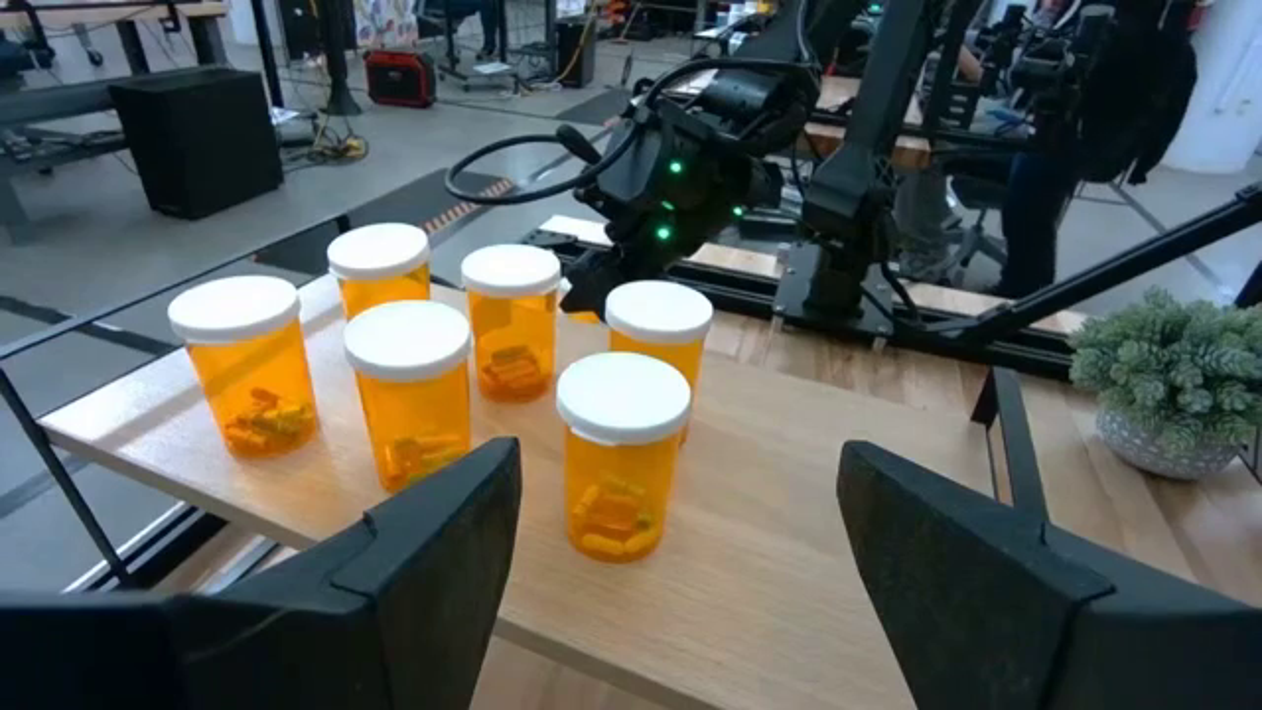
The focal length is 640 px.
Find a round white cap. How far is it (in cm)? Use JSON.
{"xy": [405, 338], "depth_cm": 23.1}
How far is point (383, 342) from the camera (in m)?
0.228
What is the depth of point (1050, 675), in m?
0.061
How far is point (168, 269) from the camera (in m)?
2.493
